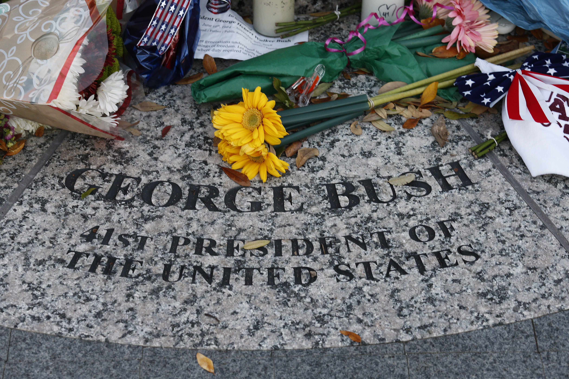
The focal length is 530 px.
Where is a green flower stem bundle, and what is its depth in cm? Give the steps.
Location: (487, 145)
Edge pixels: (472, 154), (507, 134)
Size in pixels = sqrt((507 - 472)^2 + (154 - 134)^2) = 40 px
Physical size ≈ 5.6 cm
Distance from the camera = focal length * physical size / size in pixels = 530 * 5.6 / 40 = 74.2 cm
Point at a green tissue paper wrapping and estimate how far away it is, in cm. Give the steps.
Location: (317, 54)
Edge pixels: (192, 86), (471, 54)
Size in pixels = sqrt((471 - 192)^2 + (86 - 54)^2) = 281 px
Physical size ≈ 43.2 cm
Distance from the camera = focal length * physical size / size in pixels = 530 * 43.2 / 281 = 81.5 cm
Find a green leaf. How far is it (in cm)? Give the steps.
Location: (458, 115)
Edge pixels: (442, 113), (477, 115)
Size in pixels = sqrt((477 - 442)^2 + (115 - 113)^2) = 35 px
Physical size ≈ 5.2 cm
Distance from the camera = focal length * physical size / size in pixels = 530 * 5.2 / 35 = 78.7 cm
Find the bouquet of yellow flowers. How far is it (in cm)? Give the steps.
Location: (250, 135)
Edge pixels: (242, 89), (264, 181)
Size in pixels = sqrt((264 - 242)^2 + (181 - 89)^2) = 95 px
Physical size ≈ 12.3 cm
Distance from the camera = focal length * physical size / size in pixels = 530 * 12.3 / 95 = 68.6 cm
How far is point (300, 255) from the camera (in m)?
0.664
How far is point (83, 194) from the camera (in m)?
0.703
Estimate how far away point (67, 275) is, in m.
0.634
